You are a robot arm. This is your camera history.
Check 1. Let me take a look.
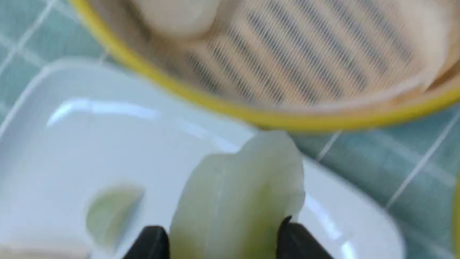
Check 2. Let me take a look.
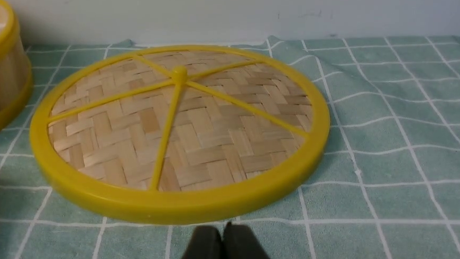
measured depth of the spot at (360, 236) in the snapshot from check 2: 114 mm
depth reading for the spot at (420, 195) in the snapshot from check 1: 279 mm
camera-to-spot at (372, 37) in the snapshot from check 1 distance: 258 mm
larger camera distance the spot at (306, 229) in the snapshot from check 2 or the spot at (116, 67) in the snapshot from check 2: the spot at (116, 67) in the snapshot from check 2
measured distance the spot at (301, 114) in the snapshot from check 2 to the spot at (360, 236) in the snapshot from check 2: 290 mm
